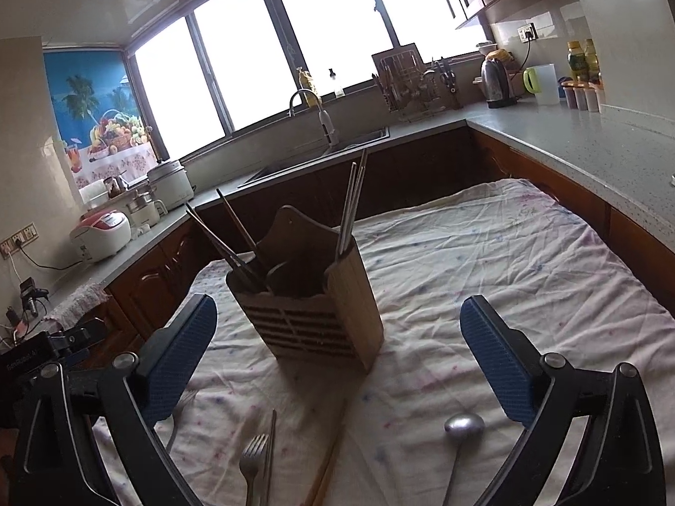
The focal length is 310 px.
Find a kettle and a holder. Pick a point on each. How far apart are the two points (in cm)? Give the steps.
Kettle: pixel (499, 95), depth ≈ 116.6 cm
Holder: pixel (317, 313), depth ≈ 28.9 cm
Gap in the image plane ≈ 96.8 cm
Depth gap = 116.6 − 28.9 = 87.7 cm
Total distance = √(gap in the image plane² + depth gap²) = √(96.8² + 87.7²) = 130.6 cm
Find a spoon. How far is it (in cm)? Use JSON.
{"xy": [460, 427], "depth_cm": 19.8}
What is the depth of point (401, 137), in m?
1.26
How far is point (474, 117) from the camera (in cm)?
113.7
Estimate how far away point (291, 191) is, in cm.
141.6
